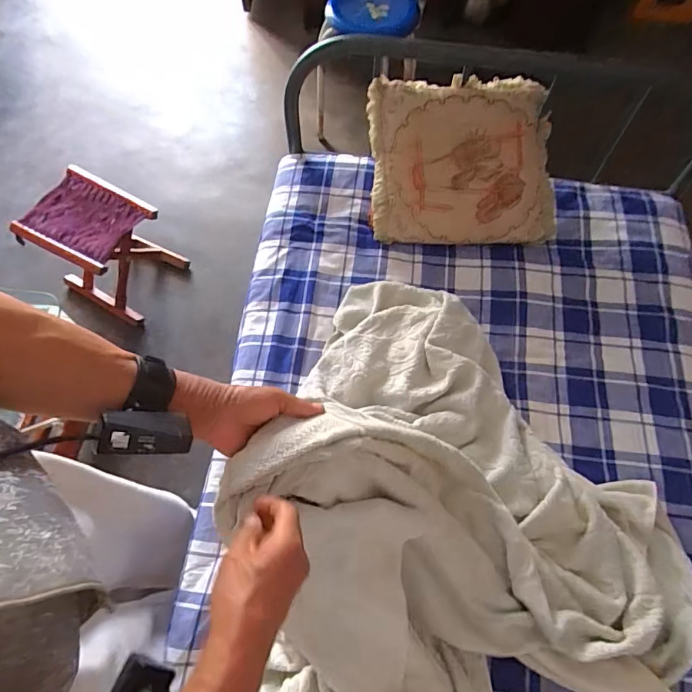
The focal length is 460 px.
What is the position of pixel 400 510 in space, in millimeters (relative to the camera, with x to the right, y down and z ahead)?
(63, 191, 530)

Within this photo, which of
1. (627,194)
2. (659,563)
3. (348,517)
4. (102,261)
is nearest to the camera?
(348,517)

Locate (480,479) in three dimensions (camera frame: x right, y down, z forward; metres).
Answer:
(0.206, 0.204, 0.700)

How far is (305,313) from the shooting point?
0.908 meters

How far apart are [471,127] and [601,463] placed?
26.97 inches

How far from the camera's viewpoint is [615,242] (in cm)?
99.3

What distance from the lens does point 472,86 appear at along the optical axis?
3.088 feet

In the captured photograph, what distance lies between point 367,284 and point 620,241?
56.6 centimetres

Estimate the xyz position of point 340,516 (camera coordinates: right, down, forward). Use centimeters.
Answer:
(-0.6, 17.7, 47.4)

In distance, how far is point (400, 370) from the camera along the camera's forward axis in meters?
0.803

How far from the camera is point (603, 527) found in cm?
69.6

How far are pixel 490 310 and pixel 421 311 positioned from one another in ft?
0.527

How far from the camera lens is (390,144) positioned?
956 mm

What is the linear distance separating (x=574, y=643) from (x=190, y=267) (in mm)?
1418

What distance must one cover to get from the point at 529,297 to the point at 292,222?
52.1 centimetres

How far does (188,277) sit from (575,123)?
120.4cm

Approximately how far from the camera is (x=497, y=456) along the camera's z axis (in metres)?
0.745

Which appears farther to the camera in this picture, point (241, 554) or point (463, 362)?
point (463, 362)

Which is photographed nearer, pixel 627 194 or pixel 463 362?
pixel 463 362

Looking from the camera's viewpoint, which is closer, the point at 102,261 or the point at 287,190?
the point at 287,190

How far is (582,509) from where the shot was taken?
27.65 inches

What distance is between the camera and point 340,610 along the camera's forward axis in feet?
1.814

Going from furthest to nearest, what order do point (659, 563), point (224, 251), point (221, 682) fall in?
point (224, 251) > point (659, 563) > point (221, 682)
